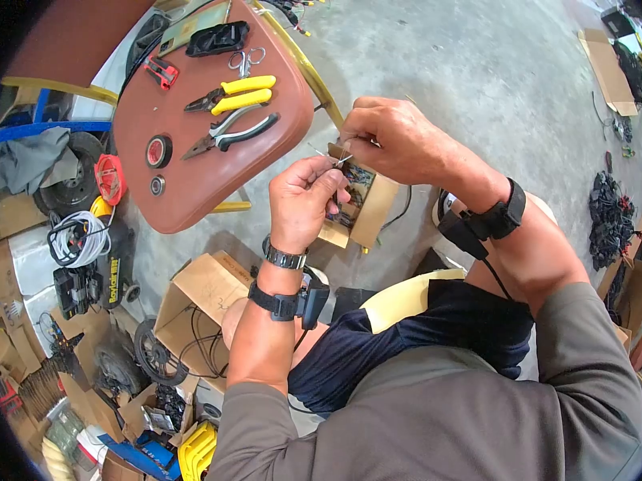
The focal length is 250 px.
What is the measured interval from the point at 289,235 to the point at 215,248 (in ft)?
2.32

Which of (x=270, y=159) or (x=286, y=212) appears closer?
(x=286, y=212)

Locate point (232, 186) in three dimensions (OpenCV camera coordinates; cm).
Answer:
(-13.6, -8.2, 35.3)

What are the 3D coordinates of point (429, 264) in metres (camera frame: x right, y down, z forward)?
(0.370, 0.082, 0.783)

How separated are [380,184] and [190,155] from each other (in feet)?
1.47

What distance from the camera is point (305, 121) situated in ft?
1.04

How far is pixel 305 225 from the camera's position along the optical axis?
10.73 inches

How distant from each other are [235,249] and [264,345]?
2.034ft

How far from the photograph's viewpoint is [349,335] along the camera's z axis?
18.43 inches

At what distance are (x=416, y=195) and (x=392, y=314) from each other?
15.44 inches

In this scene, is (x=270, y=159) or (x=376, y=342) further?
(x=376, y=342)

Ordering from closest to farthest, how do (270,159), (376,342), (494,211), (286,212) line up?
(494,211), (286,212), (270,159), (376,342)

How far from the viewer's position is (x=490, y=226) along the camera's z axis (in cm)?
21.9

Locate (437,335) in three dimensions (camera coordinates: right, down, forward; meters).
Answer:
(0.216, 0.180, 0.400)

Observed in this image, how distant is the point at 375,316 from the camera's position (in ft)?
1.71

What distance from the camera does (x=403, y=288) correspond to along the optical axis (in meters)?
0.53

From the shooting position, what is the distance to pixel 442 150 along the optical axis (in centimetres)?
20.2

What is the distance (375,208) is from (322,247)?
0.26 metres

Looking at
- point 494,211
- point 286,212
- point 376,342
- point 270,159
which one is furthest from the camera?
point 376,342

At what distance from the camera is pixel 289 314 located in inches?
12.28

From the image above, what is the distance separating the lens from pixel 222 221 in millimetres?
833

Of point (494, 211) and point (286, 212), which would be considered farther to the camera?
point (286, 212)

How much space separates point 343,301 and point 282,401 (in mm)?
479
